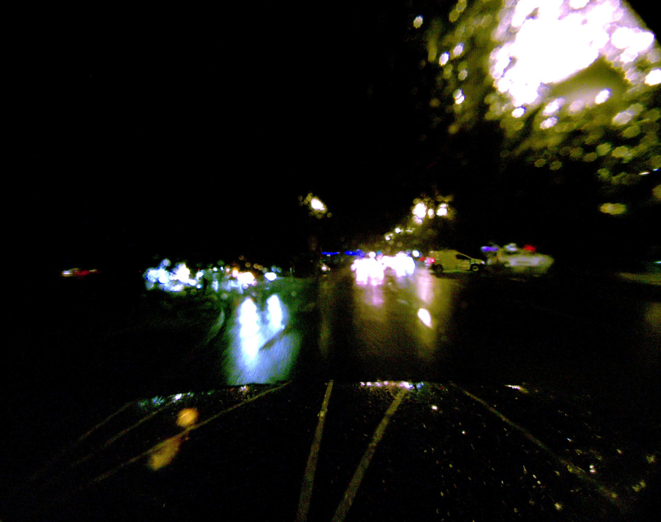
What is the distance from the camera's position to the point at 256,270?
48.3 feet

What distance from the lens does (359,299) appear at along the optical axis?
30.7 ft

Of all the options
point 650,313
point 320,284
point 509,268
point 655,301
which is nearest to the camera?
point 650,313

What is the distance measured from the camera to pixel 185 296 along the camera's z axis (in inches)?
489

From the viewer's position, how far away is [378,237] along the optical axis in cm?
4501

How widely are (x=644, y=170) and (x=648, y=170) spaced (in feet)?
0.27

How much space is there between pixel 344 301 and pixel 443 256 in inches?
549

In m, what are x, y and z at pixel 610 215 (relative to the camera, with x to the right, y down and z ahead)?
(10.23, -1.75, 8.52)

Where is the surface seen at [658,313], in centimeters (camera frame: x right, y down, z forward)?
(777, 119, 553)

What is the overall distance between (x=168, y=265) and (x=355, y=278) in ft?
257

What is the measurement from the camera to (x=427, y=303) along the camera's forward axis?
7.78 meters

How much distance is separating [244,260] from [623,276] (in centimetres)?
6984

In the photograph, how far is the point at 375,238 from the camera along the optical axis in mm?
45103

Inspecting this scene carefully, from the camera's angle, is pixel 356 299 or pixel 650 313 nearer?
pixel 650 313

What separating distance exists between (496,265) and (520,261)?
1.98m

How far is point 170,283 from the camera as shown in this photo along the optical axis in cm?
2188

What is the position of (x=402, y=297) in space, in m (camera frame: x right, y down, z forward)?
(2.83, 1.36, 9.30)

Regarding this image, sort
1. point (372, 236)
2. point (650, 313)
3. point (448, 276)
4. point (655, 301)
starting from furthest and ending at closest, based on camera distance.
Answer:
point (372, 236) → point (448, 276) → point (655, 301) → point (650, 313)

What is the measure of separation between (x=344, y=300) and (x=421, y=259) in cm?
1283

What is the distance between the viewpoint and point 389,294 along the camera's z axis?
10206 mm

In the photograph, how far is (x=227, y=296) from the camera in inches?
502

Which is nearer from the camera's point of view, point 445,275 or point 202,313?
point 202,313

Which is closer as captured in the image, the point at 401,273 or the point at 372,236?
the point at 401,273
